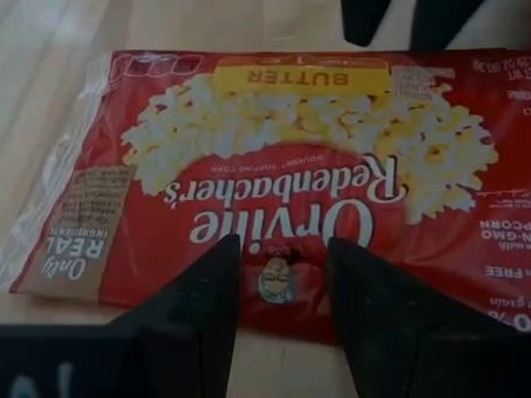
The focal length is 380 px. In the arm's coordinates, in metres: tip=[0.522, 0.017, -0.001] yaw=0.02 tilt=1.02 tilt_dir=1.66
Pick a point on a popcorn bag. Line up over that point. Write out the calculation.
Popcorn bag: at (323, 198)
Going straight down, the gripper lands at: (290, 256)
Error right in the image ~ 0.010 m
Error up in the image ~ 0.012 m
Image right, in the arm's axes = (cos(yaw), sin(yaw)) = (cos(0.02), sin(0.02)) = (1.000, 0.020)
Image up, in the arm's axes = (-sin(yaw), cos(yaw)) = (-0.020, 1.000)
Move = error right * image right + error up * image up = 0.010 * (1.000, 0.020) + 0.012 * (-0.020, 1.000) = (0.010, 0.012) m
New position = tip + move = (0.522, 0.017) + (0.010, 0.012) = (0.532, 0.029) m
Distance to move = sqrt(0.010**2 + 0.012**2) = 0.016 m
Lined up before the move (within 0.02 m)? 0.016 < 0.02, so yes
